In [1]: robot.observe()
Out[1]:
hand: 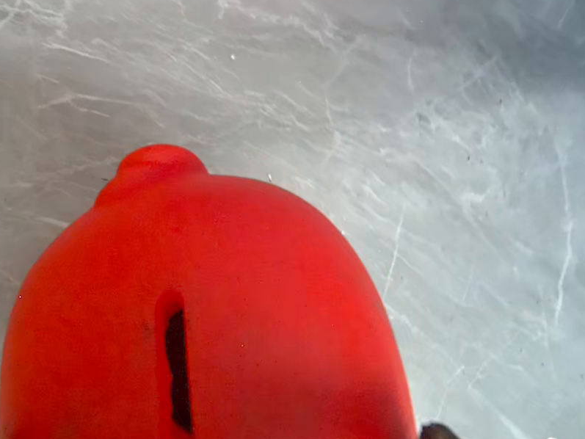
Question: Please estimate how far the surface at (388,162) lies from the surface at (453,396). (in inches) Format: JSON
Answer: {"value_in": 4.1}

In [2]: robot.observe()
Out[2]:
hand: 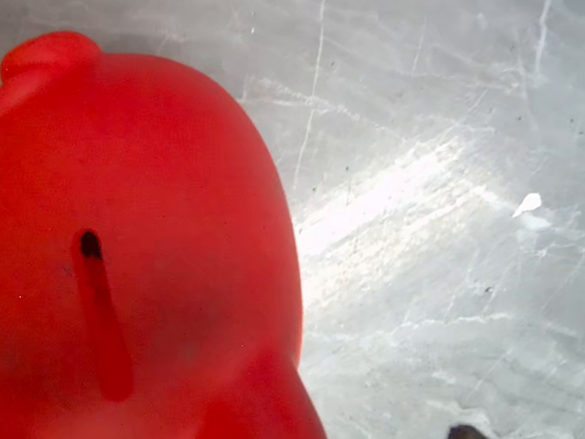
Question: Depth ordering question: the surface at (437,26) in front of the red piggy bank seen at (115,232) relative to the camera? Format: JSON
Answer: {"value": false}

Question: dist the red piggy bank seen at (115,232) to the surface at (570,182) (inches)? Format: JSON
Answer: {"value_in": 8.3}

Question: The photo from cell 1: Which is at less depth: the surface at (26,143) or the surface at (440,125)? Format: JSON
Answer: {"value": "surface at (26,143)"}

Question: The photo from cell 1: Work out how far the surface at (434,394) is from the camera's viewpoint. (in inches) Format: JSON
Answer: {"value_in": 9.6}

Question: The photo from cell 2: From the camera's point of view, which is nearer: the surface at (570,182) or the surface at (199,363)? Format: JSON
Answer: {"value": "surface at (199,363)"}

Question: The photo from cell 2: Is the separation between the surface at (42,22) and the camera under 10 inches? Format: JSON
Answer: {"value": true}

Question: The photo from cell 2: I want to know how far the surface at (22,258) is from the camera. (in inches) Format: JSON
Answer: {"value_in": 3.7}

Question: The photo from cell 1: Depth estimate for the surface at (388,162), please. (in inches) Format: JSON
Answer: {"value_in": 9.5}

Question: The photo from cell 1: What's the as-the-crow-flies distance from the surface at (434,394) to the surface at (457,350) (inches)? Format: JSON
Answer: {"value_in": 0.9}

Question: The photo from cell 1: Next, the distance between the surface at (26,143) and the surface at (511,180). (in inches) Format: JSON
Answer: {"value_in": 9.0}

